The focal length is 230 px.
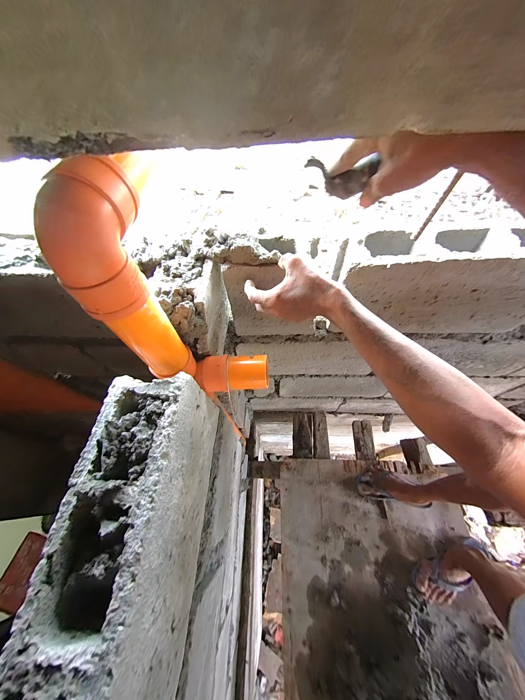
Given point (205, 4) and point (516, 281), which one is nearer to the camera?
point (205, 4)

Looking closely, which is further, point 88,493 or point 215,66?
point 88,493

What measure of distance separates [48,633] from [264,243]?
505mm

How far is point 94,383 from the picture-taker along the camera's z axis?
80.0 centimetres

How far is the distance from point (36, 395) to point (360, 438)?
1379 mm

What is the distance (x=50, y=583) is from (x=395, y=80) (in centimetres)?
42.9

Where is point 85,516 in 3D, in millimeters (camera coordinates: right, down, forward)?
(-167, 158, 216)

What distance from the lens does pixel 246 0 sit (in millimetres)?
104

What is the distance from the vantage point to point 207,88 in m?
0.126

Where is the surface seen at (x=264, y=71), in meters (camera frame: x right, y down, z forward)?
(0.001, -0.147, 0.121)

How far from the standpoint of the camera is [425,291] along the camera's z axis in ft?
1.312

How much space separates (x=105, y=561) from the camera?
0.199 meters

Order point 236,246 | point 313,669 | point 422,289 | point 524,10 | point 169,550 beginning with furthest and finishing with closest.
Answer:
point 313,669
point 422,289
point 236,246
point 169,550
point 524,10

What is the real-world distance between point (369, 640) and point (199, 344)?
0.952 metres

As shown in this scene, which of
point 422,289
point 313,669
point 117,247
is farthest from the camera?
point 313,669

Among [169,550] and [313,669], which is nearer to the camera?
[169,550]

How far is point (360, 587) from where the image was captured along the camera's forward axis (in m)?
0.699

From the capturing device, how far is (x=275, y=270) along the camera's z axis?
1.230ft

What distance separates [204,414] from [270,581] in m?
2.632

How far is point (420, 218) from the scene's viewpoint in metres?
0.367

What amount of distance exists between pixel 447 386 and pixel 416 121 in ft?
0.675

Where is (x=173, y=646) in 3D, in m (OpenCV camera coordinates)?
(-0.100, 0.332, 0.257)

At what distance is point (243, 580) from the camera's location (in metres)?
0.779
